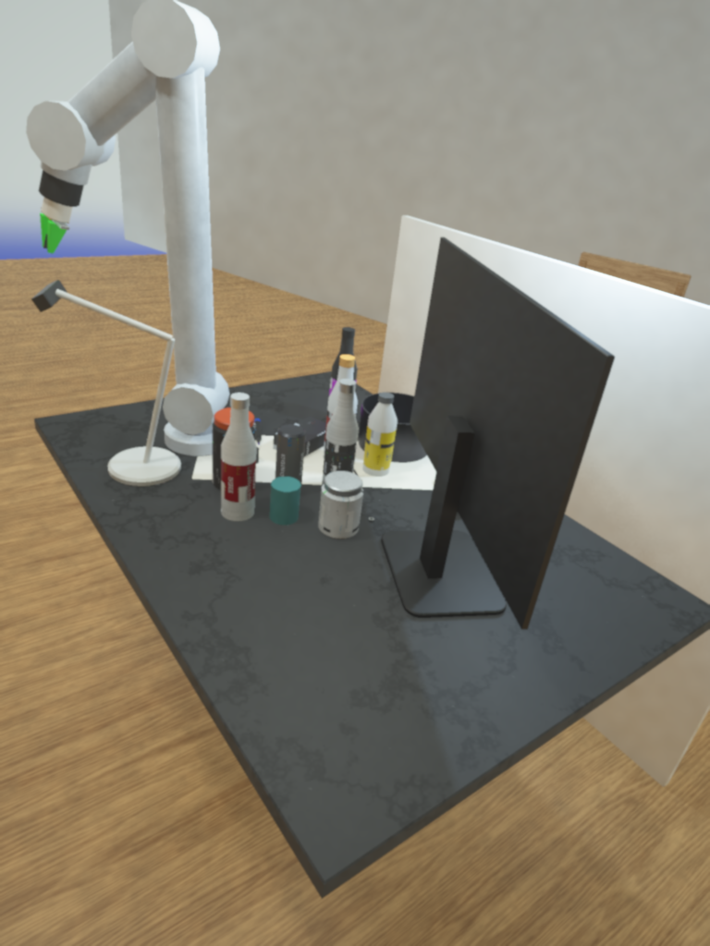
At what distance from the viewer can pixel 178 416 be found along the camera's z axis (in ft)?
4.319

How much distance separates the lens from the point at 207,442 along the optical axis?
52.81 inches

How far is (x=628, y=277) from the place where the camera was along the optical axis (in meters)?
2.529

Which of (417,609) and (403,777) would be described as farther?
(417,609)

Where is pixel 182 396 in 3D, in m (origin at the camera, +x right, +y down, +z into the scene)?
(-0.344, -0.152, 1.294)

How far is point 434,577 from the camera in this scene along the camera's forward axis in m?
1.067

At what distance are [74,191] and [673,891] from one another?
175.6 cm

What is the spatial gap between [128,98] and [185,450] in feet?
2.078

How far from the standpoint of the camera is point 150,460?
4.207ft

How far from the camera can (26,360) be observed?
125.68 inches

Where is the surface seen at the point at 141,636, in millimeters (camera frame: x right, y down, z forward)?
(-561, 432, 1707)

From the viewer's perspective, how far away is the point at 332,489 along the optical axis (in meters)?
1.103

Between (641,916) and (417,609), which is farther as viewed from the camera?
(641,916)

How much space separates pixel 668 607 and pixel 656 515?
31.2 centimetres

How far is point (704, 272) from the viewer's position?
3.149 metres

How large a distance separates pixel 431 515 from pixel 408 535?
128 millimetres
